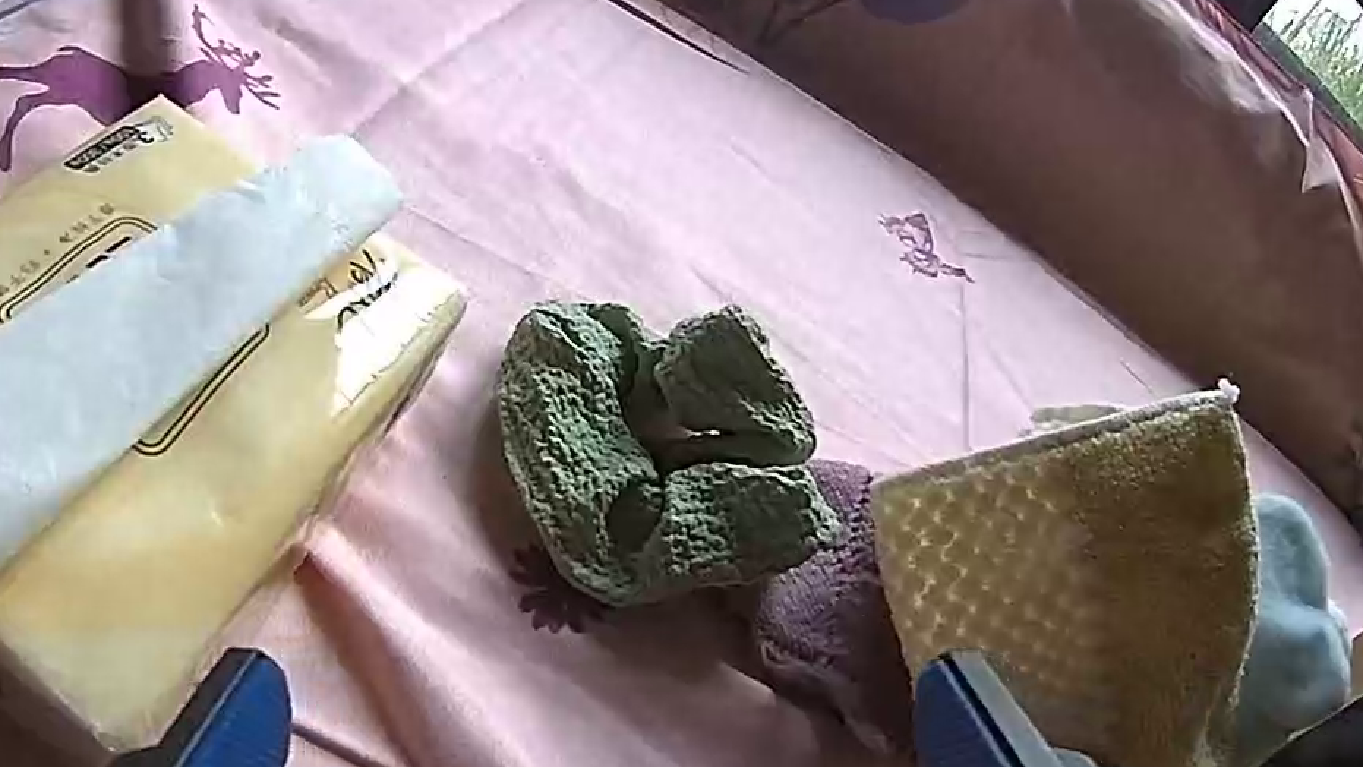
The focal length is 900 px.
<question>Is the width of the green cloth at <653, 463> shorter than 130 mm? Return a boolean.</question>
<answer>True</answer>
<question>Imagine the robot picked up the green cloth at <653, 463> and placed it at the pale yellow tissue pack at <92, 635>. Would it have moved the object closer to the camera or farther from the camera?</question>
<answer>Closer.</answer>
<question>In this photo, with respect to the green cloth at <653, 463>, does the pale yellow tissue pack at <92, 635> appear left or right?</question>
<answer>Left.</answer>
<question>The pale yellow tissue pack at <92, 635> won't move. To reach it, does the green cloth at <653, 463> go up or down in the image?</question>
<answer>Down.</answer>
